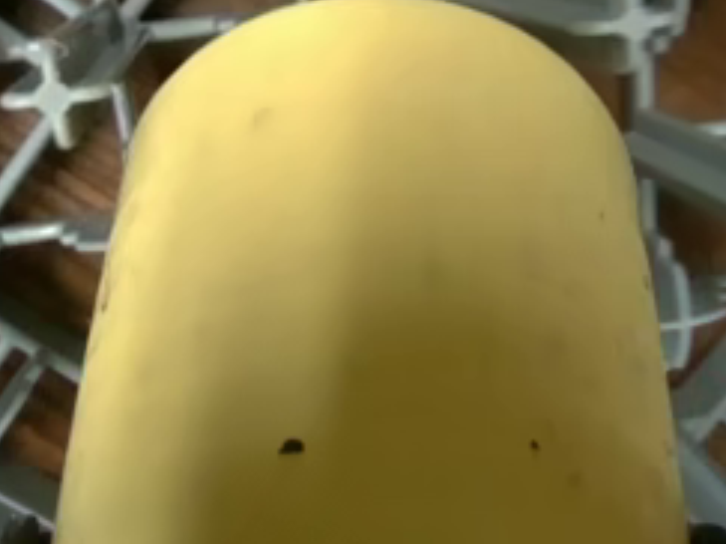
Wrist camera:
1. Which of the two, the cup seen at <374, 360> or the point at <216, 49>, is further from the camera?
point at <216, 49>
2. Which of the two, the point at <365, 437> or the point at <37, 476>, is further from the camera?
point at <37, 476>
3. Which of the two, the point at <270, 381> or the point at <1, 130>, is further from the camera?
point at <1, 130>
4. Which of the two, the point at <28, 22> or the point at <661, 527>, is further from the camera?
point at <28, 22>
